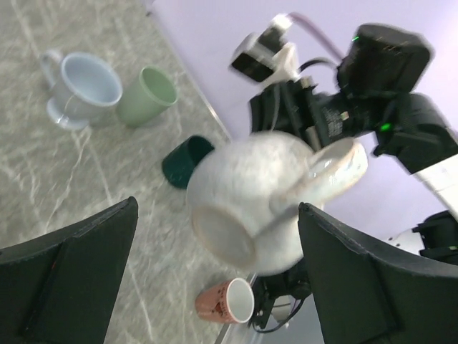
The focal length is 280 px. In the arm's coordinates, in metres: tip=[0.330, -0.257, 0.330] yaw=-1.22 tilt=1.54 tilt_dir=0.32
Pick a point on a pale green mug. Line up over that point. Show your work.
Pale green mug: pixel (147, 95)
Spot straight below the gripper: (32, 300)
Offset right in the image ≈ 0.022 m
Offset up in the image ≈ 0.306 m
Image right, in the arm's axes = (cos(yaw), sin(yaw)) = (cos(-1.22), sin(-1.22)) = (0.344, -0.939)
Image up, in the arm's axes = (-sin(yaw), cos(yaw)) = (0.939, 0.344)
Move = offset right · image right + offset up · image up = 0.022 · (0.344, -0.939) + 0.306 · (0.939, 0.344) = (0.295, 0.085) m
New position = tip + move = (0.330, -0.257) + (0.295, 0.085) = (0.625, -0.172) m
Length of the move = √(0.295² + 0.085²) = 0.307 m
Lined up to begin with (within 0.02 m)? 0.307 ≥ 0.02, so no
